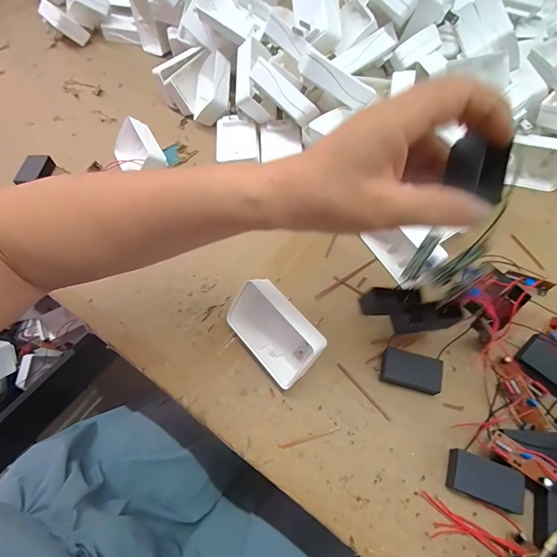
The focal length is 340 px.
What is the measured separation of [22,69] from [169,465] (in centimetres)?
69.1

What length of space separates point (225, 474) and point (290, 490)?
0.24 meters

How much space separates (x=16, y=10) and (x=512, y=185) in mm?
991

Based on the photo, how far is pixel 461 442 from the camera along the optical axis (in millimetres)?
280

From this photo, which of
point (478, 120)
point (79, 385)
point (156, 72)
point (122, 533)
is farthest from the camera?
point (79, 385)

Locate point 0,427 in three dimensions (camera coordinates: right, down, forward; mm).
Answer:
(-403, 216, 497)

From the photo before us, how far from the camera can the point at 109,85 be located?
22.43 inches

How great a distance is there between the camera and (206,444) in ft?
1.46

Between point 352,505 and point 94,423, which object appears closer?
point 352,505

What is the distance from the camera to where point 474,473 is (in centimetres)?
25.7

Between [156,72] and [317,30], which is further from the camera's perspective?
[156,72]

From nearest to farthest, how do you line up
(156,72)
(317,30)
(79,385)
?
(317,30) < (156,72) < (79,385)

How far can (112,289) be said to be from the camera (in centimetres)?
36.4

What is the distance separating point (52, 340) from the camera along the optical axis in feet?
1.80

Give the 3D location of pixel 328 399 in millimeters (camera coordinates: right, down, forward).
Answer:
(44, 107, 303)

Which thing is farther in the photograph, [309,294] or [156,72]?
[156,72]

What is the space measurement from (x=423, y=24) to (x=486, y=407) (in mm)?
430

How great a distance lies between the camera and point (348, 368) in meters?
0.32

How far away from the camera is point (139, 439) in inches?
17.58

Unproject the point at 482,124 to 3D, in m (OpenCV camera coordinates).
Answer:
(0.101, -0.077, 0.171)

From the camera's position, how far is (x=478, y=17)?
1.349 feet

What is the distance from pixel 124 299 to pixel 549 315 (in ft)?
1.39

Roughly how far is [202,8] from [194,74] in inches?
3.30
